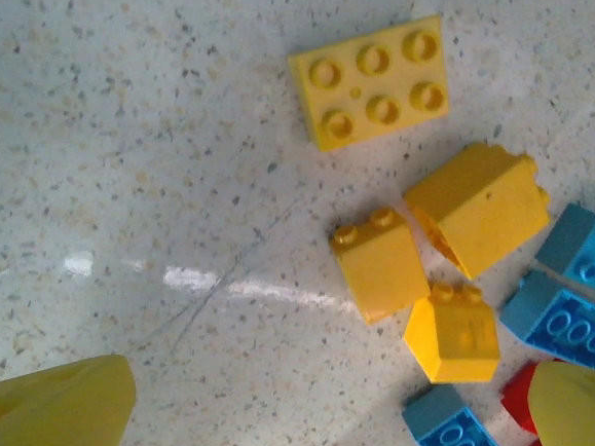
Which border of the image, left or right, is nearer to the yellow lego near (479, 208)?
Right

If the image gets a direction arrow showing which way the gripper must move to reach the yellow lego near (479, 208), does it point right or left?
Right

